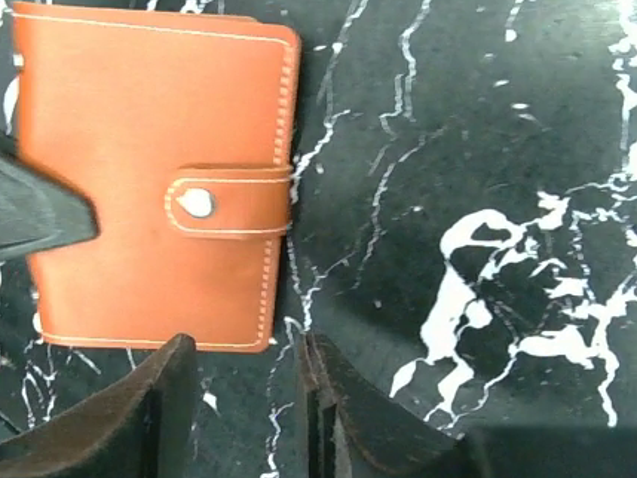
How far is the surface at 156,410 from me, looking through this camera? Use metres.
0.099 metres.
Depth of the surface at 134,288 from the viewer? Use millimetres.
182 millimetres.
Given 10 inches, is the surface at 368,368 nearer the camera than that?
Yes.
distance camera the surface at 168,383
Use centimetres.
11.1 centimetres.
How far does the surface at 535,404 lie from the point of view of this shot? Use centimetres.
17.4 centimetres.
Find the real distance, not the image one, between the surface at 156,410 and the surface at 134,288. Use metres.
0.090 metres.
